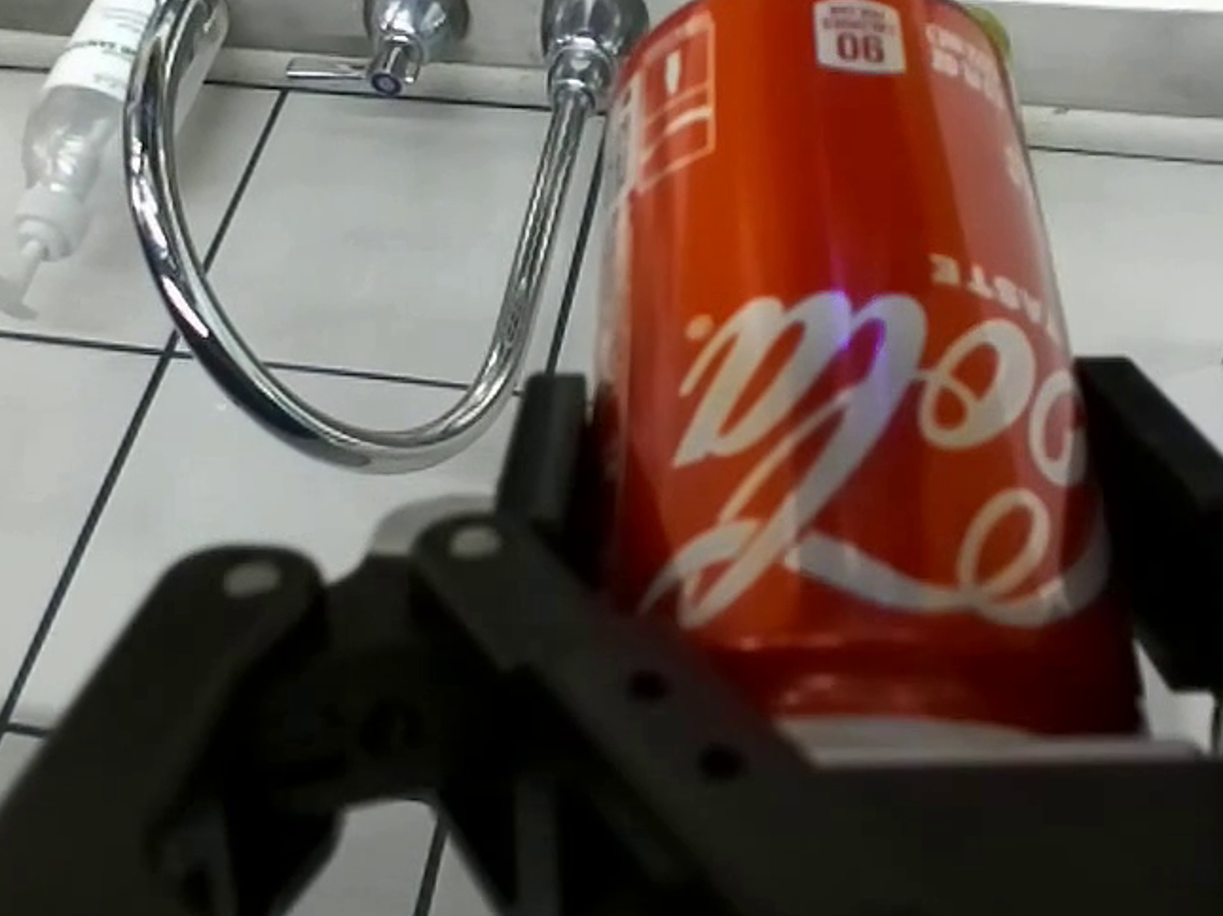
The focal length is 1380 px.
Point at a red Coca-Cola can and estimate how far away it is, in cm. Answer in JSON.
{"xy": [842, 287], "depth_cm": 14.1}
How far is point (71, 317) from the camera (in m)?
0.74
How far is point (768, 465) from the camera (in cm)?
13.3
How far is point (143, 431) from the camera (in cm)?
69.3
